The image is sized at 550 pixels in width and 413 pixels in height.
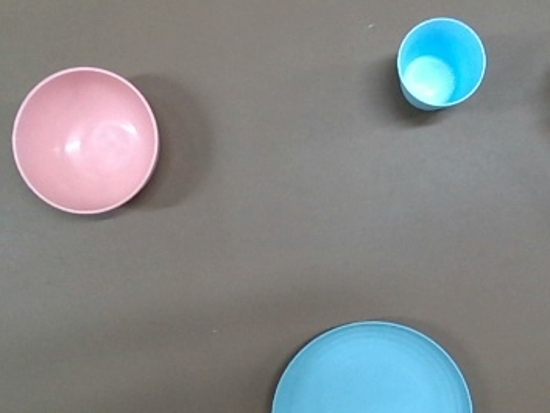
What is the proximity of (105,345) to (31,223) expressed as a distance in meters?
0.144

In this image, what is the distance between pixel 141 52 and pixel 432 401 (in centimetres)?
45.8

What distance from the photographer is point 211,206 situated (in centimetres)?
62.1

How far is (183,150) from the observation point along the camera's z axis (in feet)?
2.053

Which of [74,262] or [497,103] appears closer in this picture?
[497,103]

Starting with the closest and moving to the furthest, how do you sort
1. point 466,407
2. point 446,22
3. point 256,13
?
point 446,22
point 466,407
point 256,13

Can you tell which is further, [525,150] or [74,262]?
[74,262]

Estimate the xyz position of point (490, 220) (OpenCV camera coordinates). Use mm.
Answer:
(215, 14, 585)

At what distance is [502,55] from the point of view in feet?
1.920

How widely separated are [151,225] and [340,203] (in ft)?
0.630

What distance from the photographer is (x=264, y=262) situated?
2.014ft

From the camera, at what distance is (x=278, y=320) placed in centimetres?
61.1

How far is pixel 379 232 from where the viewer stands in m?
0.599

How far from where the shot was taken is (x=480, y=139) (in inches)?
23.11

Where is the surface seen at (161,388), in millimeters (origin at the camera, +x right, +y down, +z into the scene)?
(-116, 187, 625)

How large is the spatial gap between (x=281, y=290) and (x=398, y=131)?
0.198 meters

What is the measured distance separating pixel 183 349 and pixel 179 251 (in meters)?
0.100

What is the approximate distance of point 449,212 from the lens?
0.590 m

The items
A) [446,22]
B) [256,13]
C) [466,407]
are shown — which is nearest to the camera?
[446,22]

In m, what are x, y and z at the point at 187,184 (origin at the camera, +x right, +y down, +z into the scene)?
(-0.086, -0.021, 0.625)

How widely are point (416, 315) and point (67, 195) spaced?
0.365 metres

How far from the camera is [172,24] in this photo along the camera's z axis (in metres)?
0.628

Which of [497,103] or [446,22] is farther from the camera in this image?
[497,103]
